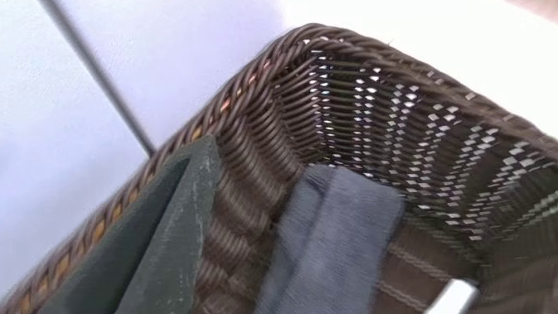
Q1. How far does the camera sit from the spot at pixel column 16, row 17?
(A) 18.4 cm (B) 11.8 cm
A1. (A) 18.4 cm

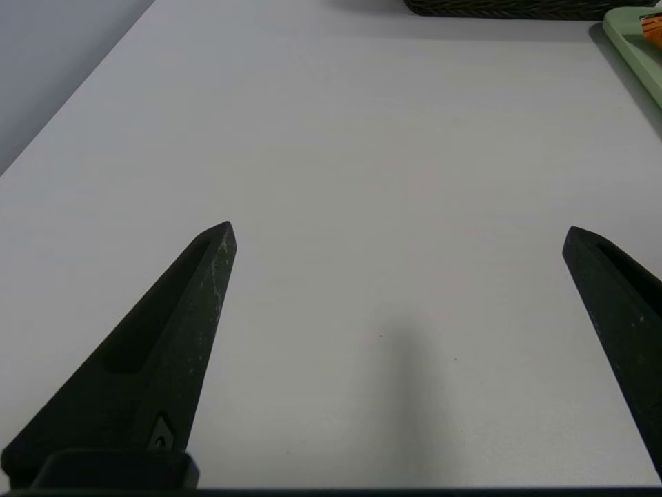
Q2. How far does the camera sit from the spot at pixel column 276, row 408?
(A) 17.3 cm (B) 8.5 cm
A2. (A) 17.3 cm

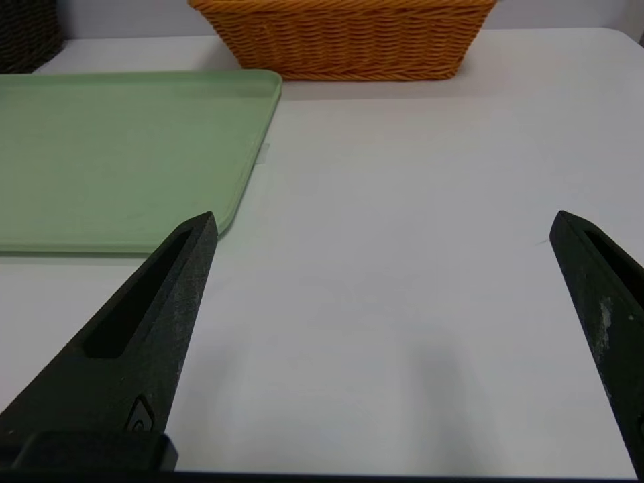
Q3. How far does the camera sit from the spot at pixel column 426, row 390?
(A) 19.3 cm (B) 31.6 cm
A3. (A) 19.3 cm

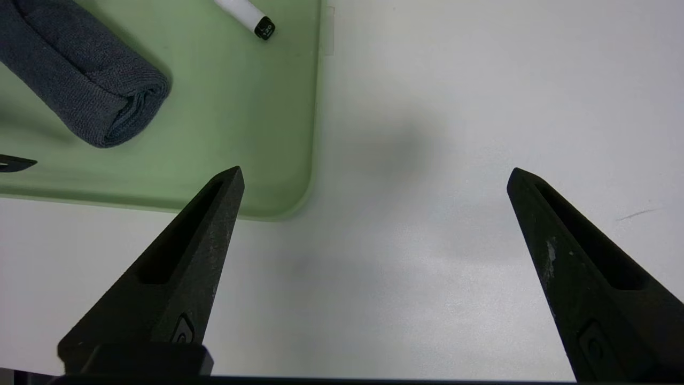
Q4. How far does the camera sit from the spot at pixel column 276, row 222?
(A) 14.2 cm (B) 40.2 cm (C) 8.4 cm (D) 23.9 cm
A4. (D) 23.9 cm

